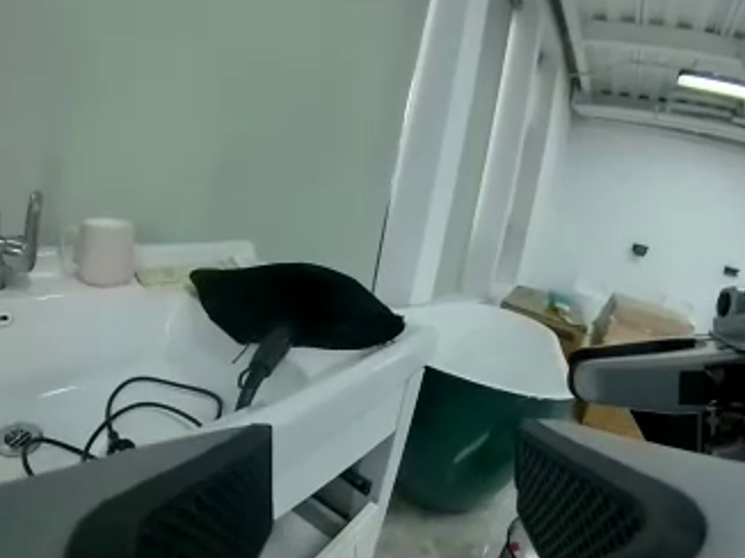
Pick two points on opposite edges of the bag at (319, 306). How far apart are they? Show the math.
Physical span ≈ 27.7 cm
Opposite edges: (202, 306), (389, 306)
Span in pixels = 389 − 202 = 187 px
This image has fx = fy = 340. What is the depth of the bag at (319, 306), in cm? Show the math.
Depth = focal length × physical span / span in pixels = 340 × 27.7 / 187 = 50.4 cm
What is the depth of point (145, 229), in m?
0.66
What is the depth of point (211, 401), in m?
0.45
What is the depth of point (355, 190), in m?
1.24
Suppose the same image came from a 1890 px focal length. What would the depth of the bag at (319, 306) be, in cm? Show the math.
Depth = focal length × physical span / span in pixels = 1890 × 27.7 / 187 = 280.0 cm
